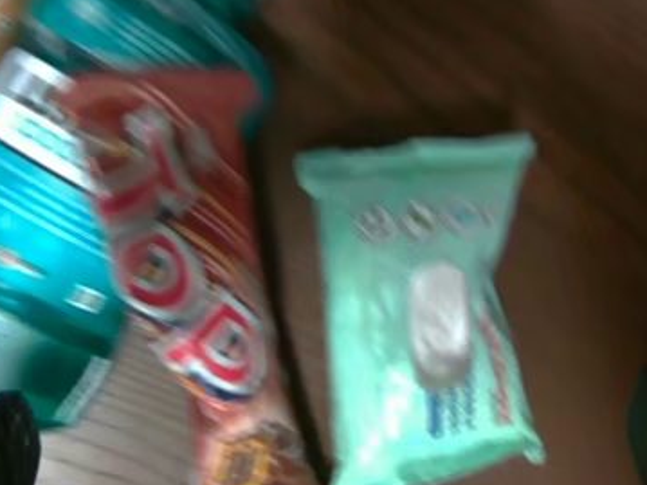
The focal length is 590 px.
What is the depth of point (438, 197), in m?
0.21
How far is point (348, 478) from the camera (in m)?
0.21
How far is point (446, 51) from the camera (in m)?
0.23
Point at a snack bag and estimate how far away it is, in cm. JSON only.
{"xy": [415, 197], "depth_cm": 20.5}
